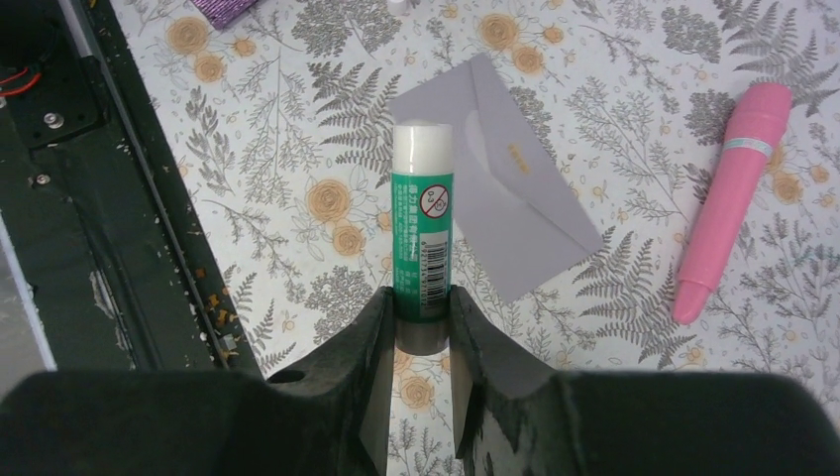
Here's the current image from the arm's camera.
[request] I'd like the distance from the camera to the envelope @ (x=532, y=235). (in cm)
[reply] Approx. 39.6 cm
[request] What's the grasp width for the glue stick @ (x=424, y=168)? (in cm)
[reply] Approx. 1.8 cm
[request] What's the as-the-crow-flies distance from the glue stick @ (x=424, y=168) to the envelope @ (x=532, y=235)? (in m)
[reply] Approx. 0.292 m
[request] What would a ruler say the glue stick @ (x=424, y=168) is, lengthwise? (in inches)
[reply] Approx. 2.9 in
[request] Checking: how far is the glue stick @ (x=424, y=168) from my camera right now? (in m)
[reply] Approx. 0.122 m
